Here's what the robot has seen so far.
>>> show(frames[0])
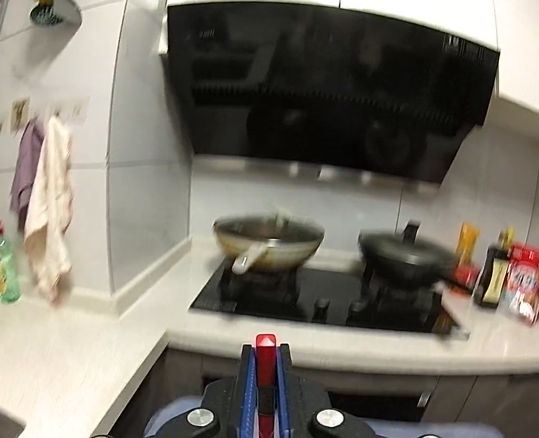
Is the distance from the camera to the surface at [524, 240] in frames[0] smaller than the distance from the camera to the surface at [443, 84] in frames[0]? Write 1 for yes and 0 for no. 0
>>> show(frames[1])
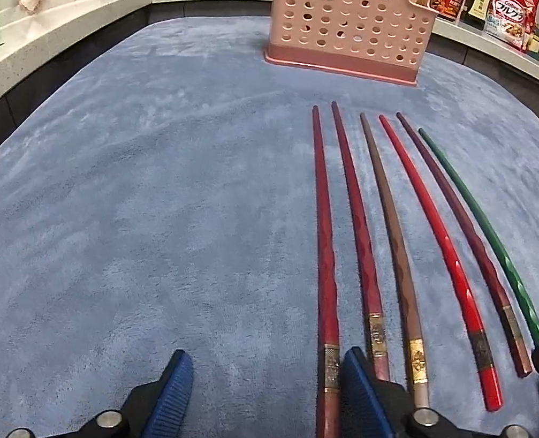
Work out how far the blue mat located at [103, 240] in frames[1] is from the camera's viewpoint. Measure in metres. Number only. 0.152
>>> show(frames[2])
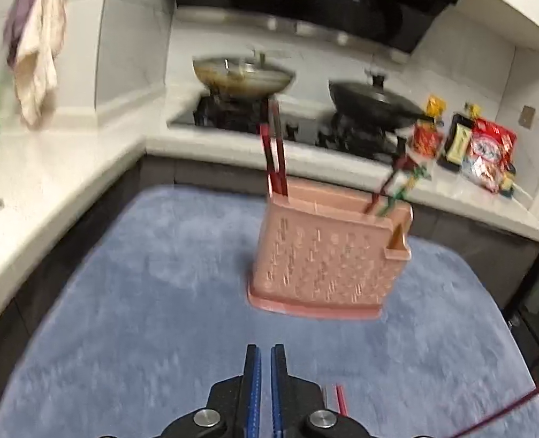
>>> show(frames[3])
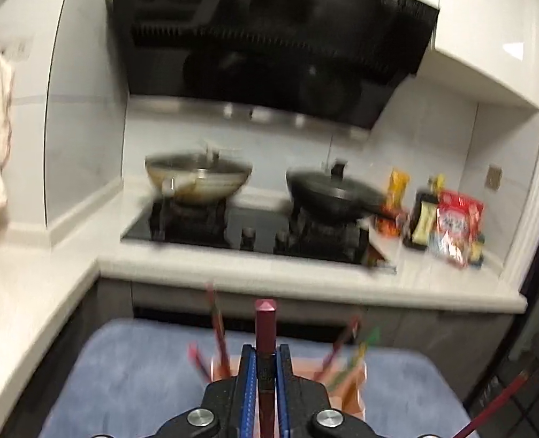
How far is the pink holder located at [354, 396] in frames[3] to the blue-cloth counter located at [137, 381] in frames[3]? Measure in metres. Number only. 0.326
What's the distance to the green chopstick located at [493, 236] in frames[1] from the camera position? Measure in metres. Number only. 0.181
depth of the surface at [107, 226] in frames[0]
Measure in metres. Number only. 0.670
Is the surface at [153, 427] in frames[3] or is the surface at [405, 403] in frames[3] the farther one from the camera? surface at [405, 403] in frames[3]
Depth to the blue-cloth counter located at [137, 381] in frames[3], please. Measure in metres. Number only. 0.434
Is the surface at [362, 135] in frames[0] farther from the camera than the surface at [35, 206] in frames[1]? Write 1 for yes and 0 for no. 1
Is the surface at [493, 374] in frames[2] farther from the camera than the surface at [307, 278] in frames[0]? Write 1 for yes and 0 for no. 0
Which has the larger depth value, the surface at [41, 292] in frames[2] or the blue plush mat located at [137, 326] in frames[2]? surface at [41, 292] in frames[2]
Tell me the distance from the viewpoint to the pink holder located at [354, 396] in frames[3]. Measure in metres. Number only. 0.360
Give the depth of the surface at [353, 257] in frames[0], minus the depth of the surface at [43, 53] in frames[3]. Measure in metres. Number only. 0.679
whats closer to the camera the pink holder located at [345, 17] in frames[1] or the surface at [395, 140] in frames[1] surface at [395, 140] in frames[1]
